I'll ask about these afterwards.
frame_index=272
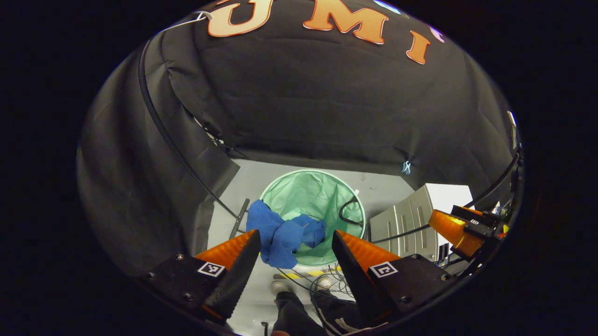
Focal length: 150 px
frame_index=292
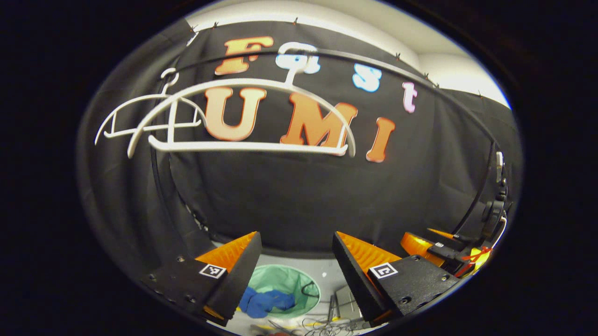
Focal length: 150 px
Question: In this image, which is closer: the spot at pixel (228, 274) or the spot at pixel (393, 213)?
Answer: The spot at pixel (228, 274).

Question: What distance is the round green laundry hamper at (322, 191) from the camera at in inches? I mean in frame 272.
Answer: 24.2 inches.

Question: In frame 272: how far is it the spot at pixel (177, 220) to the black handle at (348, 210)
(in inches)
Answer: 33.5 inches.

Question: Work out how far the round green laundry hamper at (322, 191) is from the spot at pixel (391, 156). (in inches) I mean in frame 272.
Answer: 28.3 inches.

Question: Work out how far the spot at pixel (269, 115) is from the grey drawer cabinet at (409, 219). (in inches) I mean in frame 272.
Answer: 35.0 inches.

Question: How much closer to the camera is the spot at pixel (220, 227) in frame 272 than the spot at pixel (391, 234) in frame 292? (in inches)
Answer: 6.5 inches.

